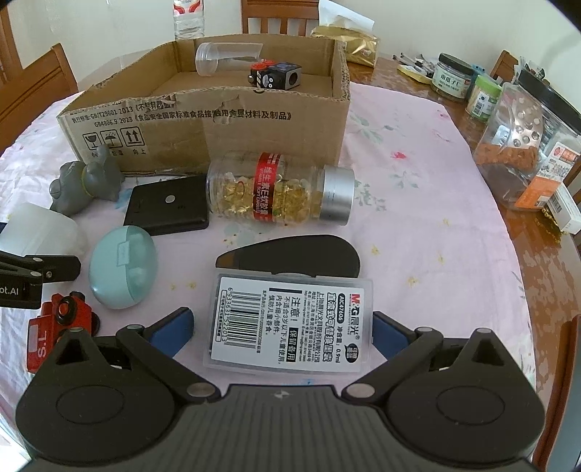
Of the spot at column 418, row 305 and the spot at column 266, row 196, the spot at column 418, row 305 is lower.
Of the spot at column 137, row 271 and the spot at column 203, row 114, the spot at column 137, row 271 is lower.
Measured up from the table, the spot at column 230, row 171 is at 0.042 meters.
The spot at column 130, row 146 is 0.036 meters above the table.
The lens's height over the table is 0.149 meters.
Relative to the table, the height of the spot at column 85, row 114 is 0.074 meters.
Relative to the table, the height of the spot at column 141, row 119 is 0.061 meters.
